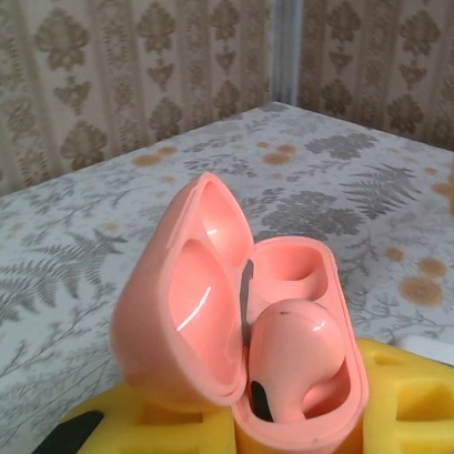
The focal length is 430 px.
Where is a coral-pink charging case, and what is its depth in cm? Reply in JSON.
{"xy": [179, 347], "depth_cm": 5.3}
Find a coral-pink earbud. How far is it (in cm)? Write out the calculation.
Pixel: (298, 347)
Endpoints: (249, 360), (343, 360)
Size in pixels = 343 - 249 = 94 px
Physical size ~ 1.4 cm
Depth = focal length * physical size / size in pixels = 430 * 1.4 / 94 = 6.4 cm
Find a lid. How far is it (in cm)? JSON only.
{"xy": [193, 295], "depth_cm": 6.9}
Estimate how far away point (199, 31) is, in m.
0.680
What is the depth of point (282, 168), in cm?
60.3
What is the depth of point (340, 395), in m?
0.065
